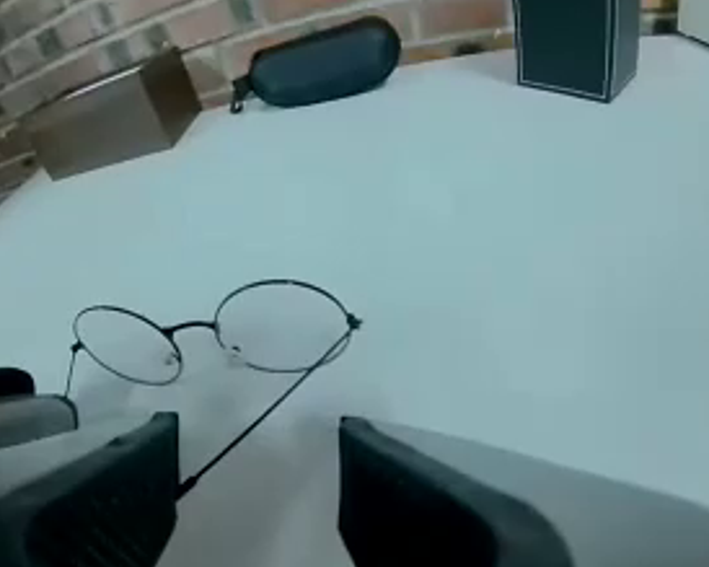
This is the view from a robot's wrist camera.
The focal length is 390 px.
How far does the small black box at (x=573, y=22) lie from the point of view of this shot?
25.9 centimeters
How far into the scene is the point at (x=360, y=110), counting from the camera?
36.2 centimeters
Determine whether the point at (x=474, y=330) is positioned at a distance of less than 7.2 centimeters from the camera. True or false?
false
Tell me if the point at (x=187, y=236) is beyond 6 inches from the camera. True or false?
true
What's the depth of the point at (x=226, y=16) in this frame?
38.8 centimeters
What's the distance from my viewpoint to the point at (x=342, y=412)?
15.9 centimeters
